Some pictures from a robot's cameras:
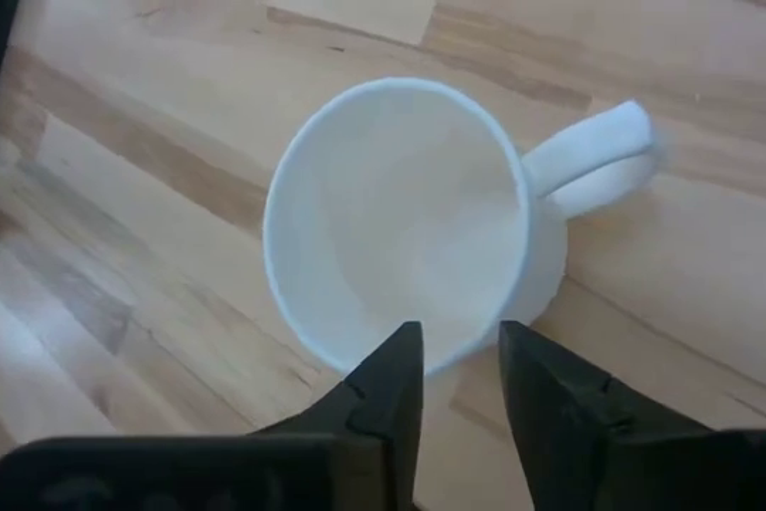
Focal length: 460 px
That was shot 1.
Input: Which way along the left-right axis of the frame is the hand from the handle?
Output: left
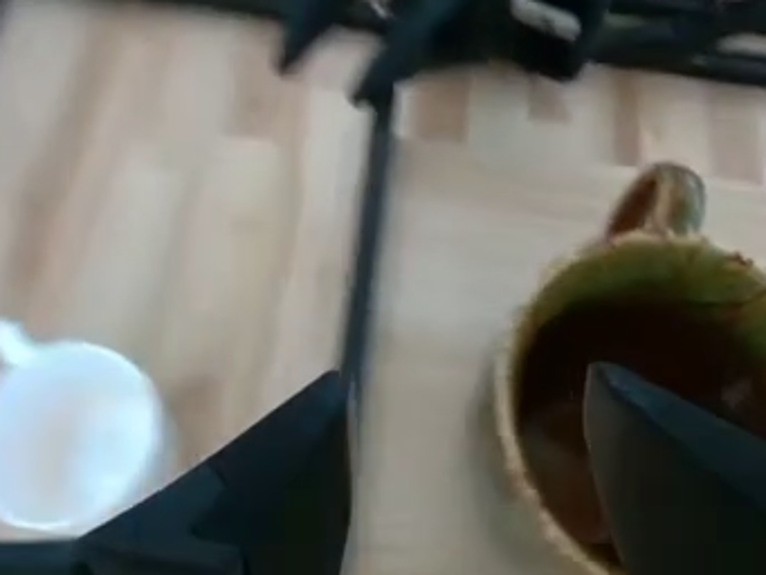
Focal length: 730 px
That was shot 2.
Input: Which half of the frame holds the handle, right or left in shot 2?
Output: left
